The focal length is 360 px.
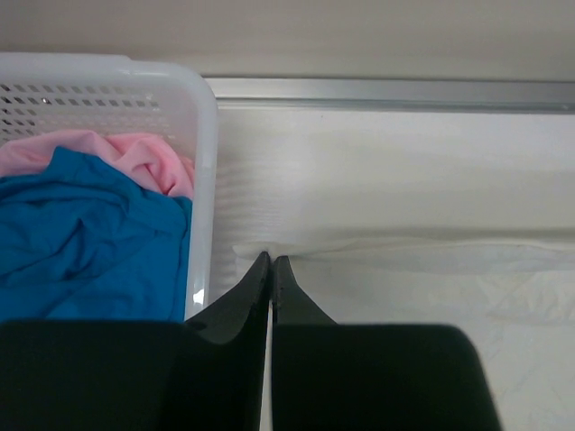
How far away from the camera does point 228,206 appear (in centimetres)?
33.1

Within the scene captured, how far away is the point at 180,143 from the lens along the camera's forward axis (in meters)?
0.301

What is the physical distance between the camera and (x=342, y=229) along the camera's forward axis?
0.326m

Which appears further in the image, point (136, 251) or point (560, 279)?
point (560, 279)

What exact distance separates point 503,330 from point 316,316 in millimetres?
297

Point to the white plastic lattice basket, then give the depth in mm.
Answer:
[201, 134], 231 mm

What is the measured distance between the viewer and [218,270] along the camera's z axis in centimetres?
32.3

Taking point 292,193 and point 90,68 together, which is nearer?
point 90,68

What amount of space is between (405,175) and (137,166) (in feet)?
0.770

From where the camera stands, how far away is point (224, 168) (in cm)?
33.6

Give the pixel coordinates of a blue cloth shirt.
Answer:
[89,243]

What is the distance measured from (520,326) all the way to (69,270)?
0.380m

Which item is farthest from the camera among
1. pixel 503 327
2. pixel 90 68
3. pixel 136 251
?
pixel 503 327

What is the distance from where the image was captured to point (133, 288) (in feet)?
0.869

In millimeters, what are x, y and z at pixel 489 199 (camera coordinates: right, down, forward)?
(188, -15, 328)

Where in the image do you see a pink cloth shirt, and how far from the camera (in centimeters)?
(134, 152), 27.4 centimeters

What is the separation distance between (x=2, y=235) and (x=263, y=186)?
213 millimetres

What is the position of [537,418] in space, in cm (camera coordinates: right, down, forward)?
(21.2, 17.3, 29.7)

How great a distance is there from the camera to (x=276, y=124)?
0.341 metres

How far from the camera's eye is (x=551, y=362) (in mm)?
303
